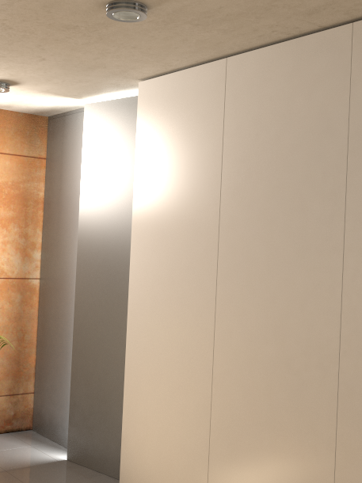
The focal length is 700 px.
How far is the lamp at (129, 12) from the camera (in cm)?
298.2
